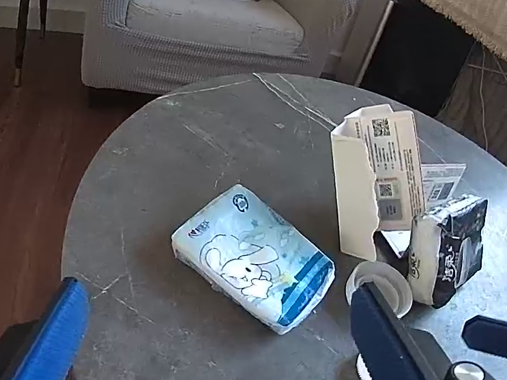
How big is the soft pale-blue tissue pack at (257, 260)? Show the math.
Real size ≈ 7.6 cm
Edge pixels: (199, 211), (313, 309)
Size in the image = sqrt((313 - 199)^2 + (309 - 211)^2) = 150 px
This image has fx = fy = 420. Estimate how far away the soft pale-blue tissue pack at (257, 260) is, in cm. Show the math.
Depth = focal length * real size / size in the image = 420 * 7.6 / 150 = 21.3 cm
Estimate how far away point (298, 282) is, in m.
0.20
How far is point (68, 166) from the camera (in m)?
1.00
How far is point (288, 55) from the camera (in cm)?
110.2
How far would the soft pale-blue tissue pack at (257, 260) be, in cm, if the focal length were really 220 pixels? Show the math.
Depth = focal length * real size / size in the image = 220 * 7.6 / 150 = 11.1 cm
